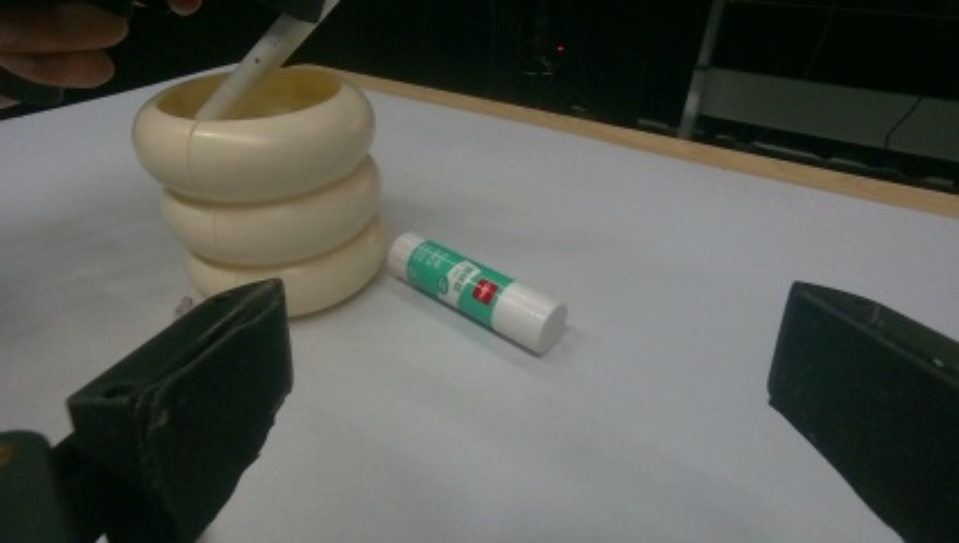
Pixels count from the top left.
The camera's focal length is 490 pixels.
The physical width of the glue stick at (x=516, y=311) comes out to 23 millimetres.
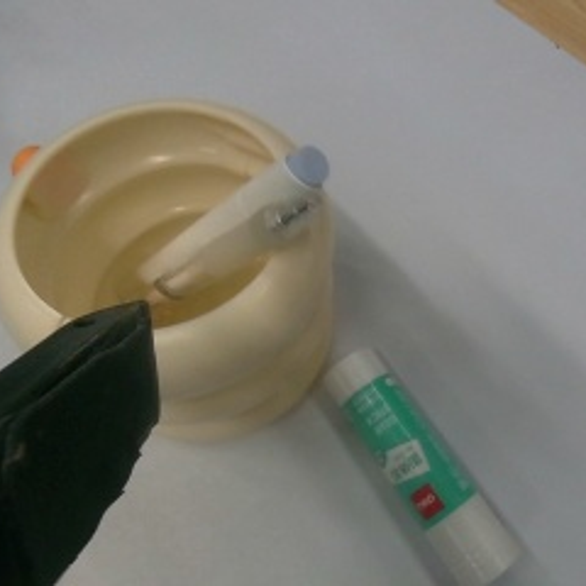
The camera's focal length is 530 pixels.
The physical width of the green label at (x=435, y=487) comes out to 24 millimetres.
